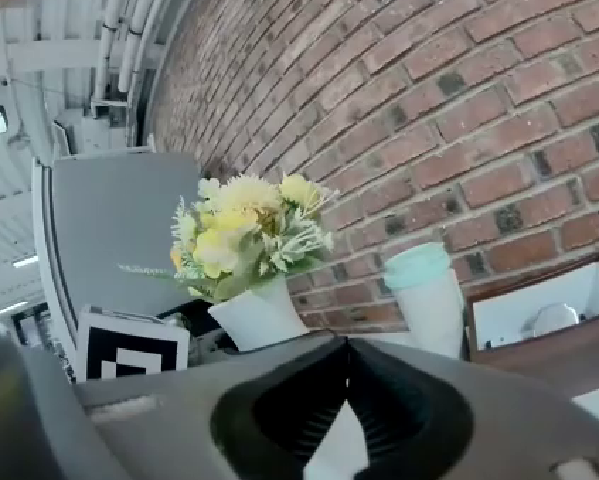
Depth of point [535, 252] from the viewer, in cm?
About 21.2 centimetres.
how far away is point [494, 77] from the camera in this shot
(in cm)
About 19.1 centimetres.
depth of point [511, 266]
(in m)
About 0.245 metres.
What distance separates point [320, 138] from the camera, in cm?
About 45.1 centimetres.
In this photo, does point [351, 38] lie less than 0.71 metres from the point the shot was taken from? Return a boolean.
True
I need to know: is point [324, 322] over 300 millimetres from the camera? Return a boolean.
True
